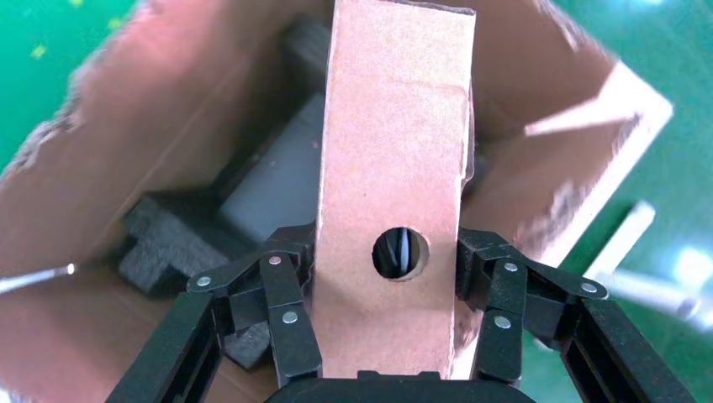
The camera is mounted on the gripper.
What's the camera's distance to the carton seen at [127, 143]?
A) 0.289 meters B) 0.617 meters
A)

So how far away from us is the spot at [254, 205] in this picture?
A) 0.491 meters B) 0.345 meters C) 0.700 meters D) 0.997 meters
A)

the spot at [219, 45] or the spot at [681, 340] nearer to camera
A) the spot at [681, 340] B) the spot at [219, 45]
B)

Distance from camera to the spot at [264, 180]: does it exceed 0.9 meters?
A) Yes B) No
B)

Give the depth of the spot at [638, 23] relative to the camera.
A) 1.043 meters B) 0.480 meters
B)

